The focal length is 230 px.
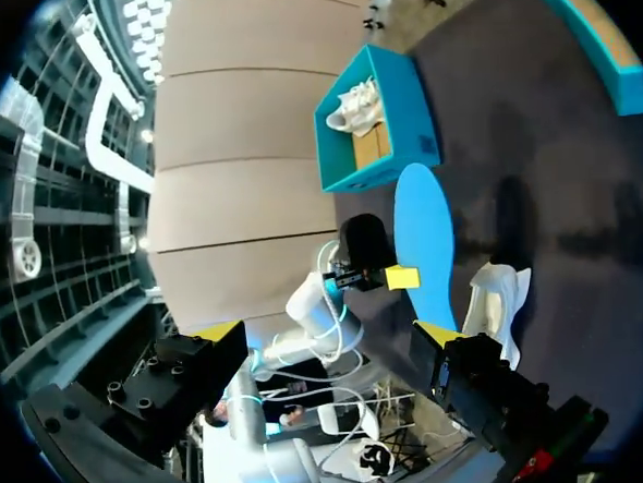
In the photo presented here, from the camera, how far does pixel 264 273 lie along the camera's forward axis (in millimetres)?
1707

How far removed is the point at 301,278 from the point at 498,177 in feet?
5.482

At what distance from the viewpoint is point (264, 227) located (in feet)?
5.324

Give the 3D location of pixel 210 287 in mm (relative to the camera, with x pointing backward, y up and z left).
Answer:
(-1593, -350, 850)

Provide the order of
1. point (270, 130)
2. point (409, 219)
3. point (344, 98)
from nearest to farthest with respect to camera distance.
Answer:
point (409, 219) → point (344, 98) → point (270, 130)

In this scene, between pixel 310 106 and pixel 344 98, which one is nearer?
pixel 344 98

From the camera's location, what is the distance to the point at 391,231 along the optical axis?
642mm

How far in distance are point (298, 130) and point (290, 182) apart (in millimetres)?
475

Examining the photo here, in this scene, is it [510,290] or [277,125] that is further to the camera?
[277,125]

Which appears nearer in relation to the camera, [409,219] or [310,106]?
[409,219]

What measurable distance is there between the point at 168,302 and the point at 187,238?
603mm

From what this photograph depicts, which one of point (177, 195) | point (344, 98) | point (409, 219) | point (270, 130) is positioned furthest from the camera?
point (270, 130)

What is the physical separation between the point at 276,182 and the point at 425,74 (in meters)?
1.502

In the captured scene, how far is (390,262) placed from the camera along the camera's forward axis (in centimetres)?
33.6

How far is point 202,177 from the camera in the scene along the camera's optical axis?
62.80 inches

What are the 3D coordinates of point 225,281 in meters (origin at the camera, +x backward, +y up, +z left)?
(-1.620, -0.306, 0.734)

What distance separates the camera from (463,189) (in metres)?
0.390

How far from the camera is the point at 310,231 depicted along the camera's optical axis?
1.721m

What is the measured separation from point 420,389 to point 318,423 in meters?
2.381

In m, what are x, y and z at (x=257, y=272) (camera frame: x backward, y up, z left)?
(-1.683, -0.231, 0.483)

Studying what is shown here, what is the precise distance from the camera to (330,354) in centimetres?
46.1

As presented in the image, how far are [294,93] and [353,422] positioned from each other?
3206 millimetres

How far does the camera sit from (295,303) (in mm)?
456
